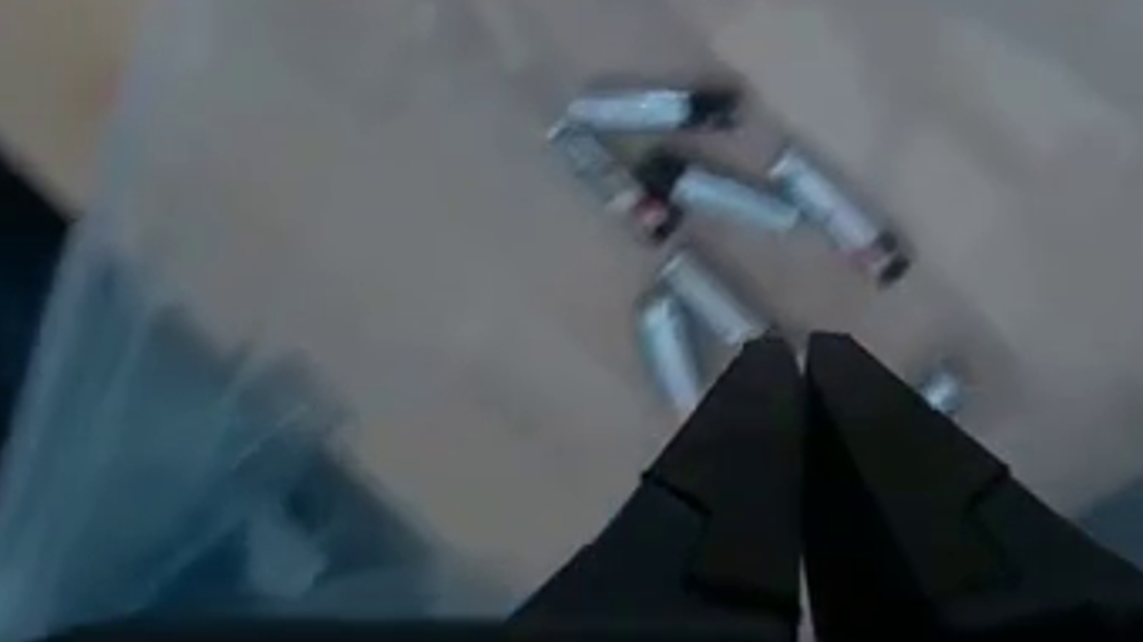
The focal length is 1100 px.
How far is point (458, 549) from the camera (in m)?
0.370
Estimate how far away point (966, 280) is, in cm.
28.3
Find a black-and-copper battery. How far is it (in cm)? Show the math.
Pixel: (620, 112)
Edges: (566, 114), (737, 107)
Size in the image = sqrt((737 - 566)**2 + (114 - 107)**2) = 171 px
Physical size ~ 4.7 cm
Depth = focal length * physical size / size in the image = 1100 * 4.7 / 171 = 30.2 cm
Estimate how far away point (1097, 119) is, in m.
0.259
